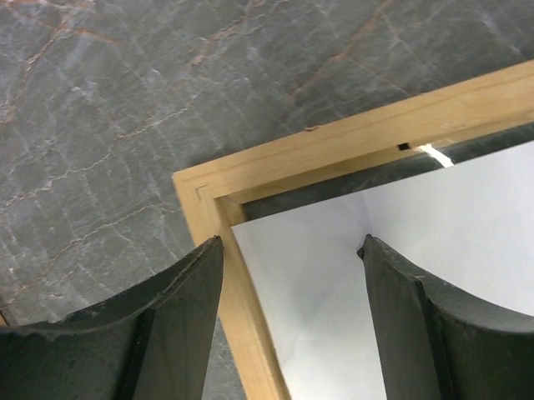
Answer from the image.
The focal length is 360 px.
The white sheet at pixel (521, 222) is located 9 cm from the end effector's fingertips.
